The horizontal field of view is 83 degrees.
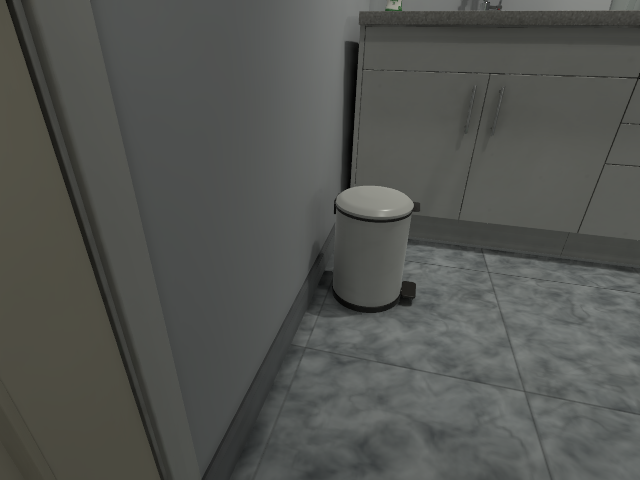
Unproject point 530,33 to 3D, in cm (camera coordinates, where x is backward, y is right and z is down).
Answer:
(-120.1, 70.4, -69.1)

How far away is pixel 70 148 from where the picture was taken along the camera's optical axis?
1.000 feet

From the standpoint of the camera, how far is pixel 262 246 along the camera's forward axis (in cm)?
78.4

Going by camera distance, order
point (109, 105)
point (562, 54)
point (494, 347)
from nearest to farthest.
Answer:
point (109, 105)
point (494, 347)
point (562, 54)

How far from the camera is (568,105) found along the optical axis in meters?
1.26

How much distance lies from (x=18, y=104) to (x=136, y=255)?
0.556 feet

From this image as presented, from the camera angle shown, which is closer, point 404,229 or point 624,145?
point 404,229

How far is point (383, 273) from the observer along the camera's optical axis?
45.15 inches

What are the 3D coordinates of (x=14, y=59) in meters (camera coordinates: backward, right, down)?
(-0.260, -0.221, -0.131)

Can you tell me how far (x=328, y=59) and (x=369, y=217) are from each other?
20.51 inches

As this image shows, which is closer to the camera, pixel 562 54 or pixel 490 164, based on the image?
pixel 562 54

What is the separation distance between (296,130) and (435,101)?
0.72 m

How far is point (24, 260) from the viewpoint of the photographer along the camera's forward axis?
0.938 feet

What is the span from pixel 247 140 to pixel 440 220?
120.2cm

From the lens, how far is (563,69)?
122.2 centimetres

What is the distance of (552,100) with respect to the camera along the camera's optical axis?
1.27 m

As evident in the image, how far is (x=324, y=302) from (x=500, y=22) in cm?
109.9

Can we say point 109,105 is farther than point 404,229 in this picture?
No

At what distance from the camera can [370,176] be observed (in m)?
1.55

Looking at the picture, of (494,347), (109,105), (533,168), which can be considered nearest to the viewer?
(109,105)

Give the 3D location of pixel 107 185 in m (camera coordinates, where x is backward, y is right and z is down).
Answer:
(-0.337, -0.200, -0.051)

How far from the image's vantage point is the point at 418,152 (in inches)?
57.48

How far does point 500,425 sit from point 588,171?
1.02 meters
